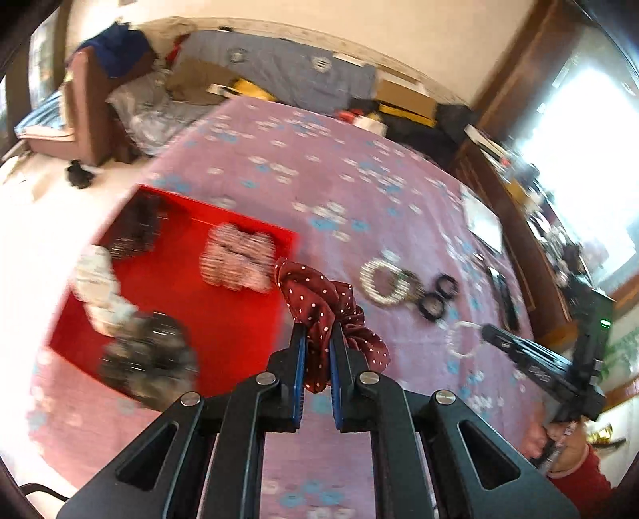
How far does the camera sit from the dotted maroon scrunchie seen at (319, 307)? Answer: Estimated at 12.6 centimetres.
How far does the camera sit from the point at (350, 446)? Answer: Estimated at 21.2 centimetres.
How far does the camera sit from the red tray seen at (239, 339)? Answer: Estimated at 23.9 centimetres.
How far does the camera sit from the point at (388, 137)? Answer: Estimated at 114.4 centimetres.
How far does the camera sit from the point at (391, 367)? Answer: Estimated at 28.1 centimetres.
